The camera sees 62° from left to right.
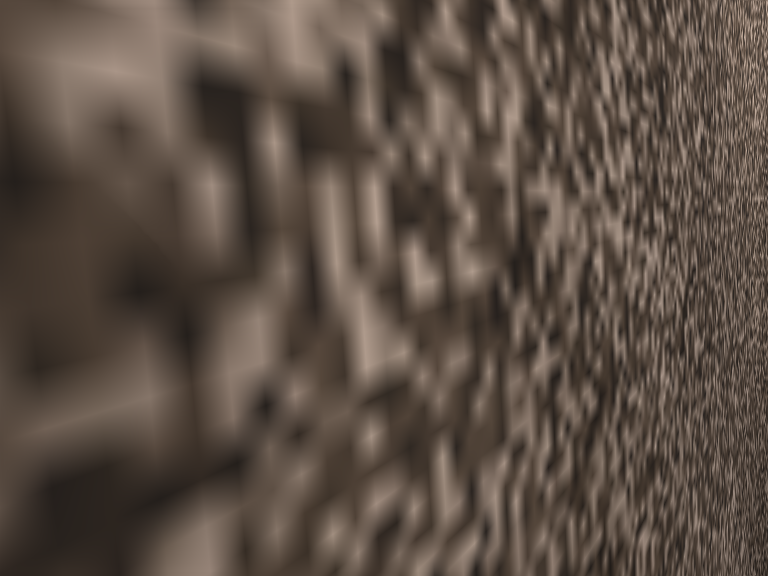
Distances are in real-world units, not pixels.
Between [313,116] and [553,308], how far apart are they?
0.079 meters

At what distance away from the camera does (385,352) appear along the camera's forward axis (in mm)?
79

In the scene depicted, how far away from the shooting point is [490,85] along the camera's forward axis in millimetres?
105

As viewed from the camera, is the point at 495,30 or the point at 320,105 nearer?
the point at 320,105

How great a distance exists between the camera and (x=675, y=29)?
0.804ft

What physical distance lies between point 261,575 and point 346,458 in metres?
0.016

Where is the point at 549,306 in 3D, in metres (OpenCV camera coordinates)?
(0.033, 0.004, 0.129)

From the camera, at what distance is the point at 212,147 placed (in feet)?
0.185

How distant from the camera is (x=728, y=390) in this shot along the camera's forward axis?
0.397 m

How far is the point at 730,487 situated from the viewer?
0.407 metres

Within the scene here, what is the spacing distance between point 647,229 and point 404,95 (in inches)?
5.74

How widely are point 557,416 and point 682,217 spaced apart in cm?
16.1

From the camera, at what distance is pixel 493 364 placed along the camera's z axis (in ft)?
0.348

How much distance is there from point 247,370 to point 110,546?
0.060 feet

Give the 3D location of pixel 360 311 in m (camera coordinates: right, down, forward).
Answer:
(-0.003, 0.003, 0.075)

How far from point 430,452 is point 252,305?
0.040 m

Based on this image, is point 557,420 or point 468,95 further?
point 557,420

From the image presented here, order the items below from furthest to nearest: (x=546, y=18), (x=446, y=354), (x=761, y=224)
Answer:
(x=761, y=224) > (x=546, y=18) > (x=446, y=354)

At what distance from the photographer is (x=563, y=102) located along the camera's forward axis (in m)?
0.136

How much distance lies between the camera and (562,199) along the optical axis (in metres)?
0.135

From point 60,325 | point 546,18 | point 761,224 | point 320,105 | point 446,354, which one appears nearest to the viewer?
point 60,325

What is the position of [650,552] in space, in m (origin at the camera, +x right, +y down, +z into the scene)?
(0.086, 0.086, 0.208)

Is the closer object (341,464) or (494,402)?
(341,464)
